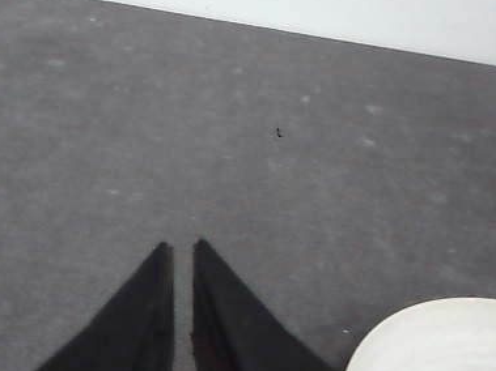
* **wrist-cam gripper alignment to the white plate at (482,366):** right: 14.5 cm, down: 14.7 cm
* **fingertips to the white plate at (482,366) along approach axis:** 12.7 cm
